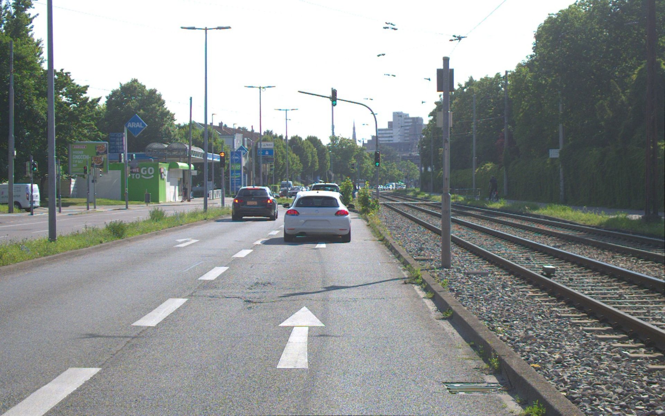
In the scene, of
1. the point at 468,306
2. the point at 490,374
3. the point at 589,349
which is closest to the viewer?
the point at 490,374

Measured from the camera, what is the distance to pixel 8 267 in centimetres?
2021

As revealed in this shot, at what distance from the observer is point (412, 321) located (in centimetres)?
1327

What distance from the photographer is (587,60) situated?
2736 inches

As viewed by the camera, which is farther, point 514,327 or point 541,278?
point 541,278

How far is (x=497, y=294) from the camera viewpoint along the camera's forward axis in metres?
15.7

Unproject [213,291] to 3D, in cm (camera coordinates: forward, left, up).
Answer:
(1685, 165, -123)

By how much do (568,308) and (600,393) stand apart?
19.9 feet

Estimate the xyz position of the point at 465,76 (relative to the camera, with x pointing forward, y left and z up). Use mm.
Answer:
(20595, -2351, 2188)

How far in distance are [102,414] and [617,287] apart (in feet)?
35.6

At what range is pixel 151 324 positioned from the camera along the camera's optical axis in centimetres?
1298

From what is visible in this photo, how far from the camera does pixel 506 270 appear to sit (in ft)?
66.4

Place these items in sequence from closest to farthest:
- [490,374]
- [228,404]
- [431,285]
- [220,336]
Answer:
[228,404], [490,374], [220,336], [431,285]

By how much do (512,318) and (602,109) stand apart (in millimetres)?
57816

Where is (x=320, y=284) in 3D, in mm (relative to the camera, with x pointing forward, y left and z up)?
(17847, 150, -1205)

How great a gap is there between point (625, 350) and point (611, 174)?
176 feet

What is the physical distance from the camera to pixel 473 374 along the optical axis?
980cm

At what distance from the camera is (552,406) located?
7.83 meters

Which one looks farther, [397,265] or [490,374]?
[397,265]

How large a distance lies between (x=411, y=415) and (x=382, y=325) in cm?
508

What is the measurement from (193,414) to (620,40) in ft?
215

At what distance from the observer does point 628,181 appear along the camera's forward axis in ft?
192

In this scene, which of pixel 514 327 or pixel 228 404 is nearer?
pixel 228 404
